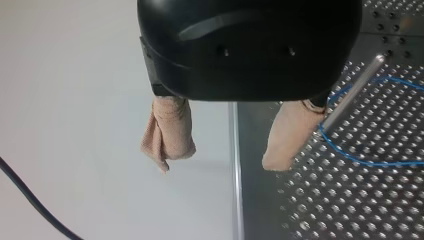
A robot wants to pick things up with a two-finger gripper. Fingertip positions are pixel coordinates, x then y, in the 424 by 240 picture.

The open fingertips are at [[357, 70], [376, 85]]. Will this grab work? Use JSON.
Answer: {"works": true}

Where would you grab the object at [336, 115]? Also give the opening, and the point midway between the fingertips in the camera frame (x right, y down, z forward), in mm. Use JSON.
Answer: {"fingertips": [[350, 81], [383, 89]], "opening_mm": 33, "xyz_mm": [150, -44, 301]}

